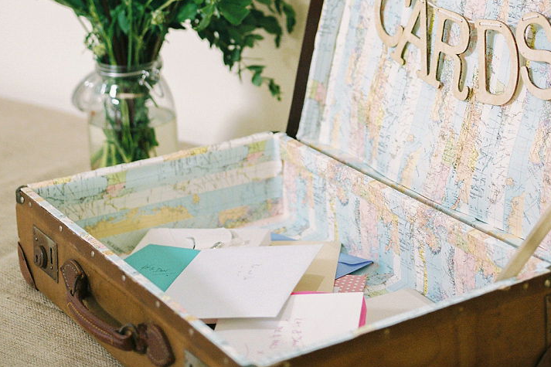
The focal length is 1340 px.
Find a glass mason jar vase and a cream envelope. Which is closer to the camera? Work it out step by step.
Glass mason jar vase: at (127, 113), depth ≈ 156.0 cm
Cream envelope: at (239, 280), depth ≈ 127.2 cm
Compare the depths: 127.2 < 156.0
Answer: cream envelope
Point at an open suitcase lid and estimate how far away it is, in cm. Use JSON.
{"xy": [493, 6], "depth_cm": 130.2}
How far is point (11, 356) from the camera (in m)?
1.217
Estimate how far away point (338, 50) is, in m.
1.470
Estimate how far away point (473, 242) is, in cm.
126.4
